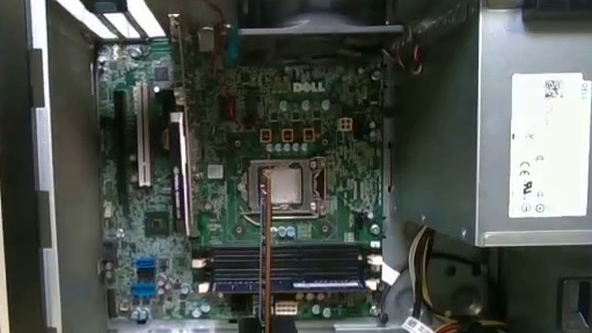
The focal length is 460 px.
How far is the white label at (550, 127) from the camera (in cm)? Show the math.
Actual size ≈ 7.9 cm
Edges: (549, 217), (551, 73)
Size in the image = sqrt((551 - 549)^2 + (217 - 73)^2) = 144 px
Distance from the camera = focal length * actual size / size in the image = 460 * 7.9 / 144 = 25.2 cm
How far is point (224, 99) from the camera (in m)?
0.393
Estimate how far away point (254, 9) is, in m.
0.255
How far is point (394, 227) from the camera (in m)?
0.407
